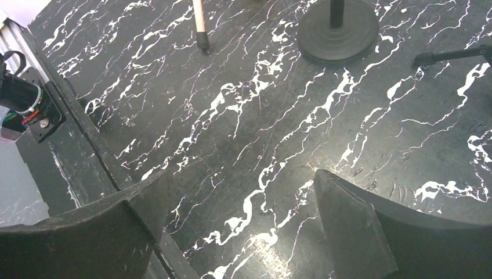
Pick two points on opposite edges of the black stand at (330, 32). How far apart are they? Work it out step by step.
Physical size: about 10.8 cm
Endpoints: (298, 32), (377, 32)
Size in the image = 377 - 298 = 79 px
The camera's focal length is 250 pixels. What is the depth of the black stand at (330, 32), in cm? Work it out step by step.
Depth = focal length * physical size / size in the image = 250 * 10.8 / 79 = 34.2 cm
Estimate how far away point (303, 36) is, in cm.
36.8
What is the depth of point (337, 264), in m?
0.112
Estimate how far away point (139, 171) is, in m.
0.390
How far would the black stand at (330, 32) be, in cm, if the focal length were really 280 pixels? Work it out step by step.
Depth = focal length * physical size / size in the image = 280 * 10.8 / 79 = 38.3 cm
